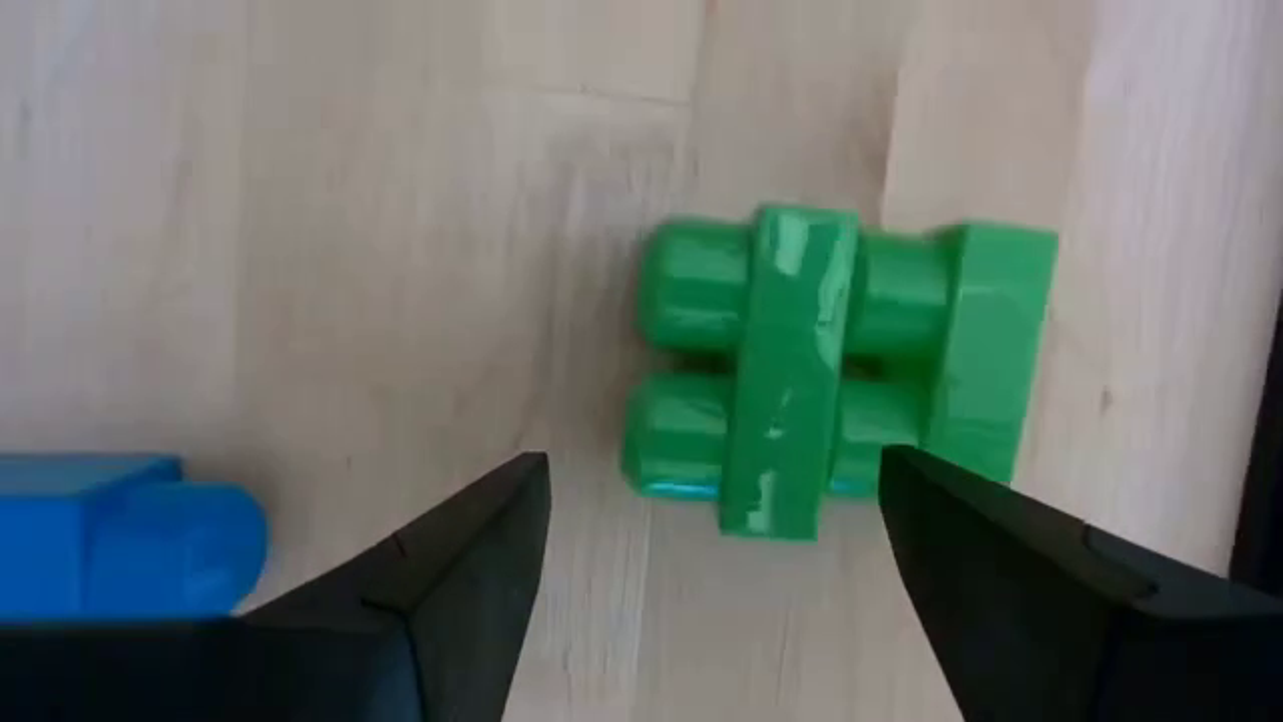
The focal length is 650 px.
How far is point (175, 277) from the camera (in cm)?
13.5
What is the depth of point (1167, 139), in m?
0.163
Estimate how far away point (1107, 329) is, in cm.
16.6
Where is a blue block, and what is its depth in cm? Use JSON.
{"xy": [131, 544], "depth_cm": 11.2}
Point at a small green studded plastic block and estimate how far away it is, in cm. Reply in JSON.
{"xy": [867, 327], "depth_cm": 12.8}
